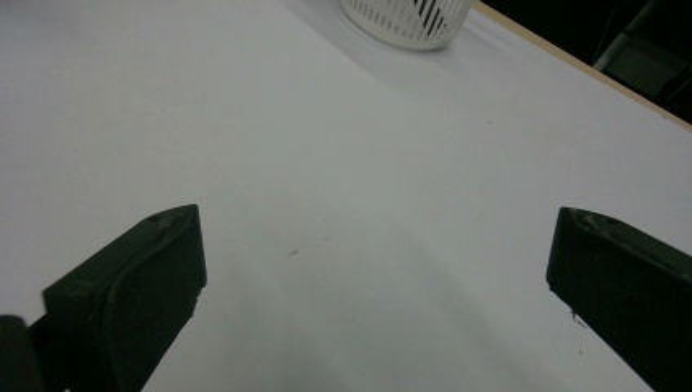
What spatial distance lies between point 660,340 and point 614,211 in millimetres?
218

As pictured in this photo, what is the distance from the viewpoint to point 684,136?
0.332 meters

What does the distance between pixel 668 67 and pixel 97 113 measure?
5.562 ft

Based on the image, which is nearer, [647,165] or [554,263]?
[554,263]

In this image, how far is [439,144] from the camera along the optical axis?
248 millimetres

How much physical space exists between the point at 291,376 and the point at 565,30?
1.780m

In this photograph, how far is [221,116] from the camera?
0.729ft

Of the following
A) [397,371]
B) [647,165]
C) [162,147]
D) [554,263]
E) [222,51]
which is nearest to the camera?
[554,263]

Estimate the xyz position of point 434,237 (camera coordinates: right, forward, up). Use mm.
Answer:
(50, 197, -23)

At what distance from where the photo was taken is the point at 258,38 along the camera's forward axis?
0.945ft

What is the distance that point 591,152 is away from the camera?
0.282 meters

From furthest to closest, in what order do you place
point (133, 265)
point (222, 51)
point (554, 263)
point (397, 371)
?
1. point (222, 51)
2. point (397, 371)
3. point (554, 263)
4. point (133, 265)

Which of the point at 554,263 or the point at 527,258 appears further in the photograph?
the point at 527,258

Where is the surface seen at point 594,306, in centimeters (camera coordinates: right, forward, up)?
(5.5, 7.8, -2.4)

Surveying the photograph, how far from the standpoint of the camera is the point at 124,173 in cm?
18.2

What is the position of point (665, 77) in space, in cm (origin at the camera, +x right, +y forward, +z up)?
(114.4, 126.2, 42.2)

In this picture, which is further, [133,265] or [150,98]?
[150,98]

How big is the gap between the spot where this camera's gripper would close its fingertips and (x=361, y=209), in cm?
8.6

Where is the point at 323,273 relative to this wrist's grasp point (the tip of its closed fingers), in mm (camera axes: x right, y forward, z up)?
(-19, 57, -31)

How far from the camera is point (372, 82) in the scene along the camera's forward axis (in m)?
0.281

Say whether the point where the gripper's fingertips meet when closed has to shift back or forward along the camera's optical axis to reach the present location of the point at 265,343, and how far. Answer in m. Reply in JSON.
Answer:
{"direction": "forward", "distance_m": 0.032}

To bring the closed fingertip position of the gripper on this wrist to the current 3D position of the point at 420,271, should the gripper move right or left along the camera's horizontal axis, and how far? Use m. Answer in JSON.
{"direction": "right", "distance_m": 0.029}

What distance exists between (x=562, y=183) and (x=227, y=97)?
239mm

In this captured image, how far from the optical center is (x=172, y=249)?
0.237 feet

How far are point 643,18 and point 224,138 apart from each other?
162.4 centimetres

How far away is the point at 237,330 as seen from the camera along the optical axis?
145mm

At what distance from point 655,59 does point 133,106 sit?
167.5cm
